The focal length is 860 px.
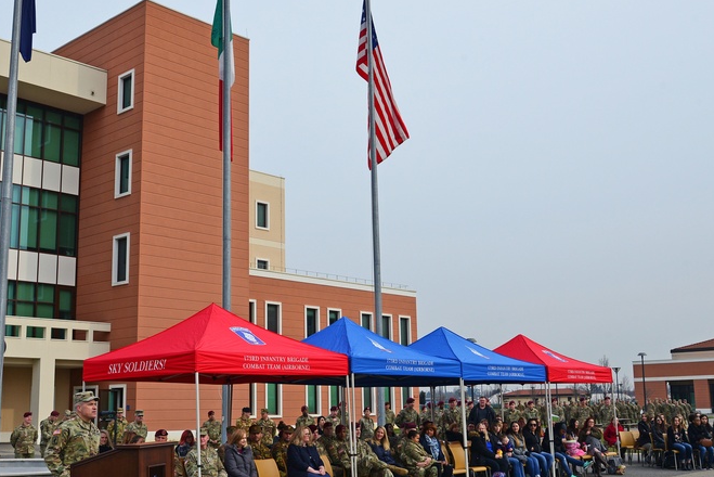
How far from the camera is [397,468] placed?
15.0 meters

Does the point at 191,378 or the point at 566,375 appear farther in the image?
the point at 566,375

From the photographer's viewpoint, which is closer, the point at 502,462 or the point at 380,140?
the point at 502,462

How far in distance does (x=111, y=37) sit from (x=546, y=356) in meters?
27.7

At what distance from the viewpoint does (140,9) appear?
124 ft

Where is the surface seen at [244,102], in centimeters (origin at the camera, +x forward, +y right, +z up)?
(4187, -556, 669)

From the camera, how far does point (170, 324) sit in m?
36.8

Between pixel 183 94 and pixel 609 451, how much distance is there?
82.0 ft

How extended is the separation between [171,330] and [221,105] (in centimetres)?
668

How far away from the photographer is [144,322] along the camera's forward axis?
3543 centimetres

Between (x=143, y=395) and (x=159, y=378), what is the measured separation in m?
22.3

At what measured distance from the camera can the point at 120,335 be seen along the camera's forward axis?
35903 millimetres

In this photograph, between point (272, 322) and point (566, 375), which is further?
point (272, 322)

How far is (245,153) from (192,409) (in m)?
12.6

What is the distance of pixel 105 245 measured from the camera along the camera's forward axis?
37.5 metres

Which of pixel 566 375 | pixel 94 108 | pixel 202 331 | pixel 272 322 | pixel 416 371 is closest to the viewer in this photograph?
pixel 202 331

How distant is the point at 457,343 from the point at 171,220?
22.0m

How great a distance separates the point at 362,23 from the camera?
21914 mm

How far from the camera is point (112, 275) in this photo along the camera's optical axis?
36803 mm

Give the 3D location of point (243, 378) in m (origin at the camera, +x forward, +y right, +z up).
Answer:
(16.02, -2.15, -2.65)

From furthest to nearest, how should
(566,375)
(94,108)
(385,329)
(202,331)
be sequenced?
1. (385,329)
2. (94,108)
3. (566,375)
4. (202,331)

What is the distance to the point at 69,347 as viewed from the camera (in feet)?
114

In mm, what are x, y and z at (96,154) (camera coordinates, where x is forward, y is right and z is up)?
(39258, -12148, 3928)
